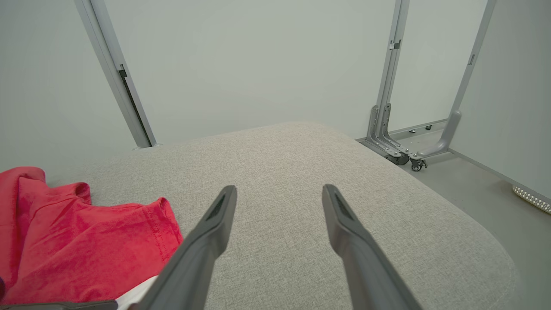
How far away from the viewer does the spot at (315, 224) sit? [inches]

The spot at (315, 224) sits about 9.2 inches away.

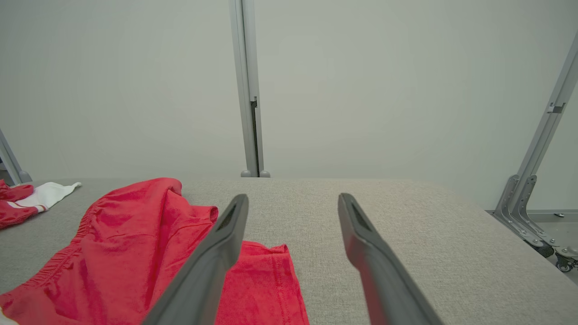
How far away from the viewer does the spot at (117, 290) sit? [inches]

The spot at (117, 290) sits about 7.8 inches away.

